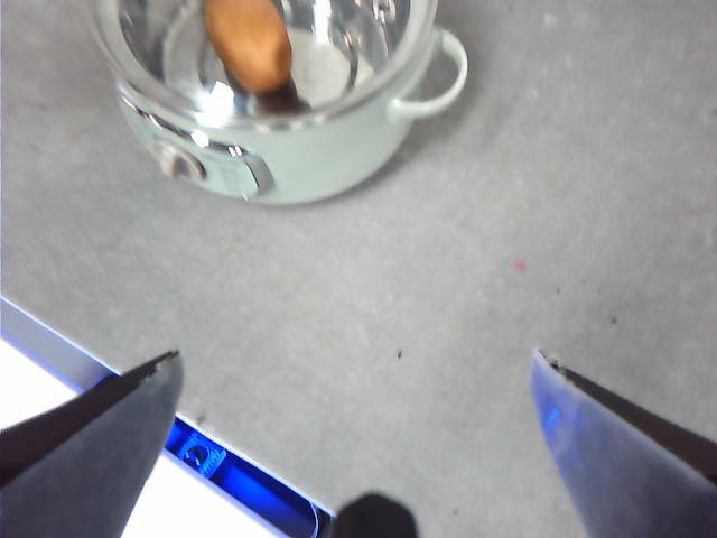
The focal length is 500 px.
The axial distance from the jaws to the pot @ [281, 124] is 22 centimetres.
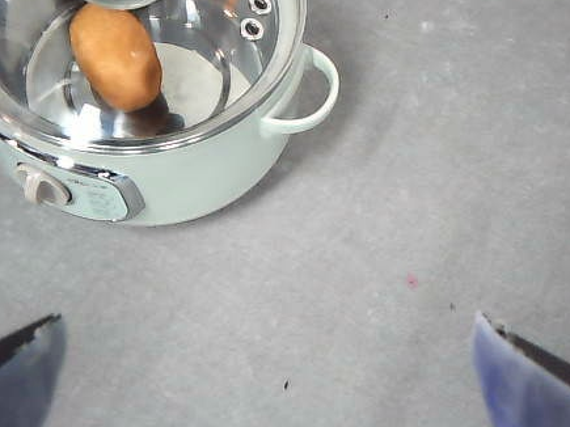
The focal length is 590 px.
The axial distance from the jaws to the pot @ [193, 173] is 27 centimetres.
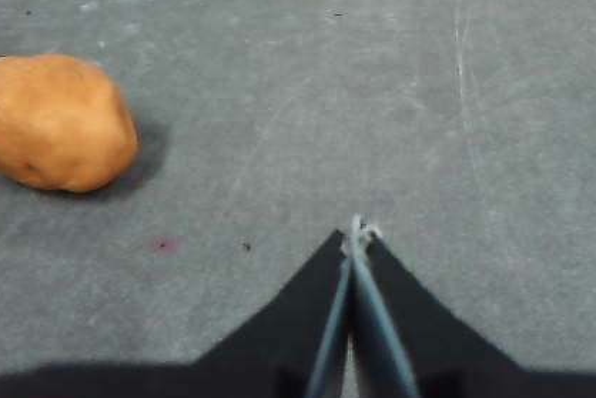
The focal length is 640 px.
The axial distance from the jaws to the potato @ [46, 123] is 15 centimetres.
